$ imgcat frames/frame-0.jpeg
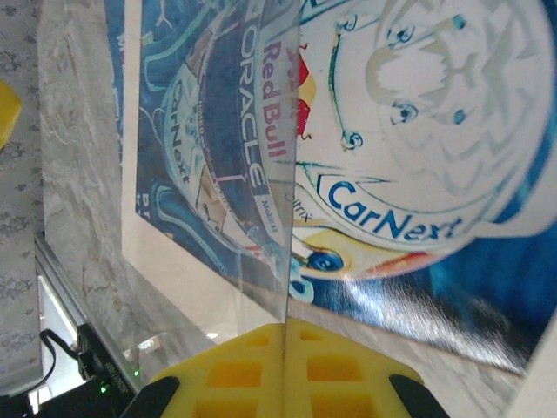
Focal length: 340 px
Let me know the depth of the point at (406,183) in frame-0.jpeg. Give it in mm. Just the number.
121
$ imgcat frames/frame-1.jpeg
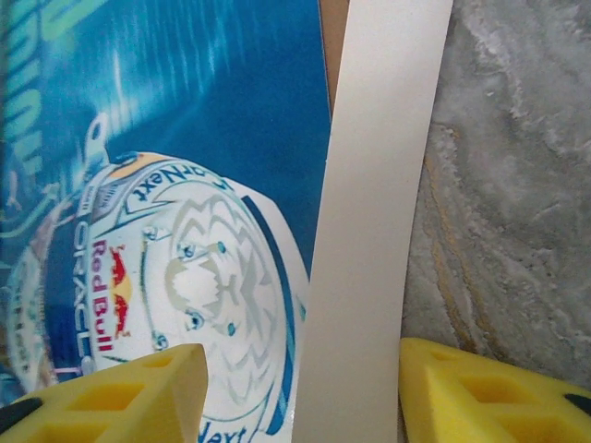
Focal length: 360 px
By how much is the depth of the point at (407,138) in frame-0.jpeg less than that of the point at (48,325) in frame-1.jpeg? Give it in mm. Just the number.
72
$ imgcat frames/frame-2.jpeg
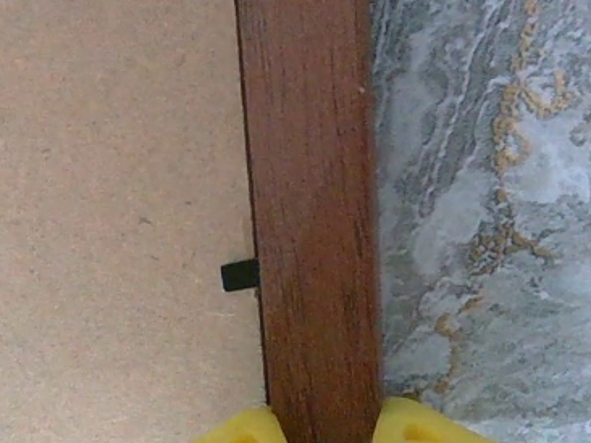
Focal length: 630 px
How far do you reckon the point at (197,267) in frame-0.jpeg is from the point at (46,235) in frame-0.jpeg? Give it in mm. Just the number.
379
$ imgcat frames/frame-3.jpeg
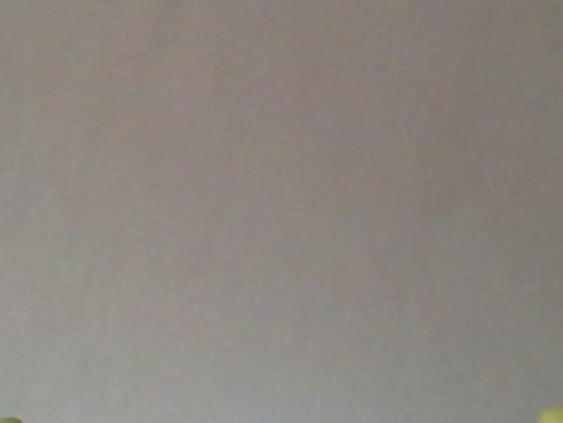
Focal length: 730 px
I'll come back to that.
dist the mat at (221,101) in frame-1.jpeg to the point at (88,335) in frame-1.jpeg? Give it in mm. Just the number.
128
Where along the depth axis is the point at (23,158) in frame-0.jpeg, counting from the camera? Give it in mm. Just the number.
480
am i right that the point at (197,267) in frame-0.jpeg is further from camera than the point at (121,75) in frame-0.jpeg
no
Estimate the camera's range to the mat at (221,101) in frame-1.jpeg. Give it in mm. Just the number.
131
